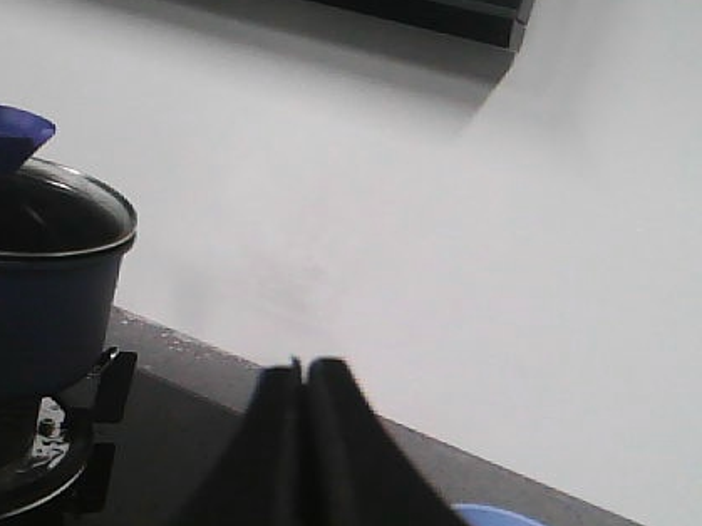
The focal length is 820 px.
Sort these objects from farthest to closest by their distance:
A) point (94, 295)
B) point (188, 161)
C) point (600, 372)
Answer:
point (188, 161) > point (600, 372) > point (94, 295)

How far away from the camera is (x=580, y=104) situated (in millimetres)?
595

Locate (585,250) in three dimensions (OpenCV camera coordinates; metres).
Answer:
(0.172, -0.010, 0.615)

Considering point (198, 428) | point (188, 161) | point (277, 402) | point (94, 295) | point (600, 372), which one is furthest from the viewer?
point (188, 161)

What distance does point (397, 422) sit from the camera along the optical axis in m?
0.686

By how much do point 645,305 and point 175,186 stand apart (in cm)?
38.9

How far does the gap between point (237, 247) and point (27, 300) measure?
12.02 inches

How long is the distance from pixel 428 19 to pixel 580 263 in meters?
0.213

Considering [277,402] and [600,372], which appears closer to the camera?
[277,402]

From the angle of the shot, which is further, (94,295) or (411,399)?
(411,399)

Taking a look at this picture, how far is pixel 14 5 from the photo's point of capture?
2.359 feet

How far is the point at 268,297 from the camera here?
69.9cm

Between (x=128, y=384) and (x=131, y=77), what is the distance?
301 millimetres

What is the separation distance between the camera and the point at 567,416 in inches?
25.42

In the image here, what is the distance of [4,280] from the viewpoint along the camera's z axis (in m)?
0.390

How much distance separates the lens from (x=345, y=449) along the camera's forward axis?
0.291 ft

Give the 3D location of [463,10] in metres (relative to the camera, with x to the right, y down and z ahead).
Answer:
(0.075, -0.169, 0.543)

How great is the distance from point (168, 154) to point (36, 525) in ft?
1.143

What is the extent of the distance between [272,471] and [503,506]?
0.534 m

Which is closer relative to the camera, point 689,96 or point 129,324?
point 689,96

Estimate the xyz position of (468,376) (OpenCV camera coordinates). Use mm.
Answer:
(92, 88, 662)

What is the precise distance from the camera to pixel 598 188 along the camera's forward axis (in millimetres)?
603

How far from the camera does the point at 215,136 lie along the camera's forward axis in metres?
0.684
